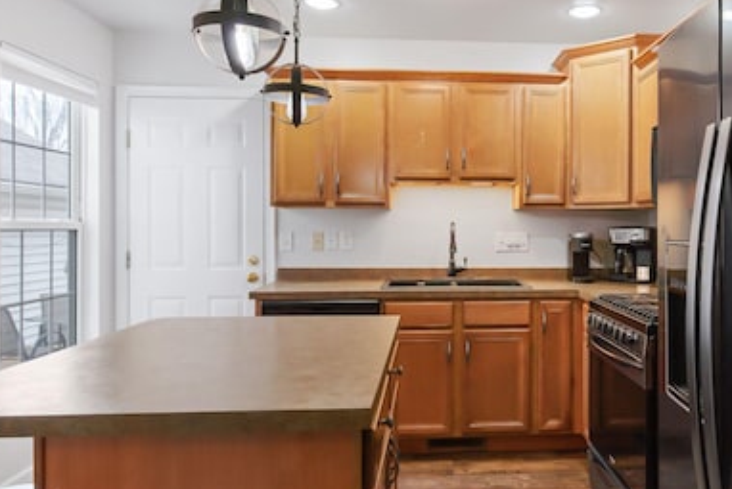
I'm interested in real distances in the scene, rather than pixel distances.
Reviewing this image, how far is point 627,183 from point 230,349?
2.42 m

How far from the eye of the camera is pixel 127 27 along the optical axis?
11.9 feet

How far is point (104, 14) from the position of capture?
3412 millimetres

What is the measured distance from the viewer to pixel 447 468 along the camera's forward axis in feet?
9.63

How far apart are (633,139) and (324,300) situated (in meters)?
1.92

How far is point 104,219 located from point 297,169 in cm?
124

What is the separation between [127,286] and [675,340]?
3.24 meters

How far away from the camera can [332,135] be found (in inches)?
134

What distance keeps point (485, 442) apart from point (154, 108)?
9.35 ft

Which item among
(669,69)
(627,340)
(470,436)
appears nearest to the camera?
(669,69)

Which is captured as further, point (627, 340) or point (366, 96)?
point (366, 96)

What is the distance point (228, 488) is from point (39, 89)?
283 centimetres

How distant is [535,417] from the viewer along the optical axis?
3001mm

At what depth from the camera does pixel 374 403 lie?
104 cm

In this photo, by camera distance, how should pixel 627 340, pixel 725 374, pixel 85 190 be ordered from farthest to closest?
1. pixel 85 190
2. pixel 627 340
3. pixel 725 374

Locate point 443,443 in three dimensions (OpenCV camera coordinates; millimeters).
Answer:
(448, 1123, 3129)

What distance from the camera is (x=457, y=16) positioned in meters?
3.16

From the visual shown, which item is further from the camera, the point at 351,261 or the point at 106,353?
the point at 351,261

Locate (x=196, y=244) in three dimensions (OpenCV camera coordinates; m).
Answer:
(-1.05, 0.00, 3.71)

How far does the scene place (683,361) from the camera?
1.41 meters

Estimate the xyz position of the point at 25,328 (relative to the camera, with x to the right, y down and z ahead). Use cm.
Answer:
(-175, 44, 317)

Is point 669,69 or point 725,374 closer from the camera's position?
point 725,374

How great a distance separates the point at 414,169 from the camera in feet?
11.1
